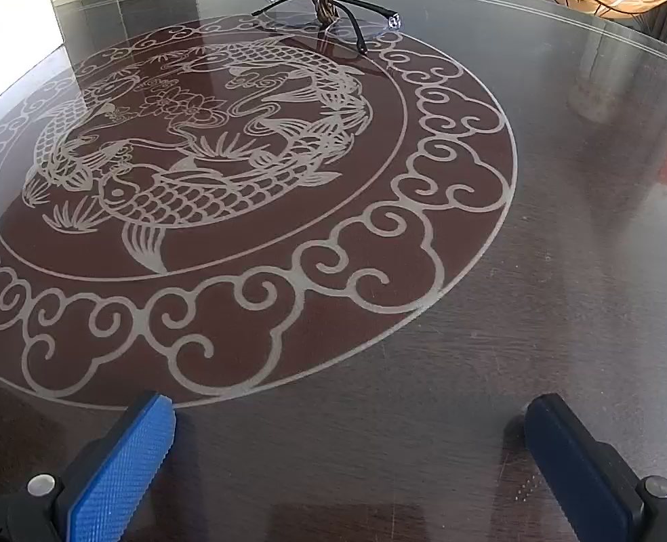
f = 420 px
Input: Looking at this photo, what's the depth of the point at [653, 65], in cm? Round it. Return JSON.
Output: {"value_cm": 29}
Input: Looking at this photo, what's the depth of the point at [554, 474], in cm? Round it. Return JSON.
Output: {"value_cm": 9}
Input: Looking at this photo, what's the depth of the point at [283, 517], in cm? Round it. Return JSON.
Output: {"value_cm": 10}
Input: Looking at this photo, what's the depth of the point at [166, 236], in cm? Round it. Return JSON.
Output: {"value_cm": 16}
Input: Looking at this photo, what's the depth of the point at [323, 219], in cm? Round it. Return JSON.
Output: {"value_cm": 16}
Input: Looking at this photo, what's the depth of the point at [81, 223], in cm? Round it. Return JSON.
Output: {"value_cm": 17}
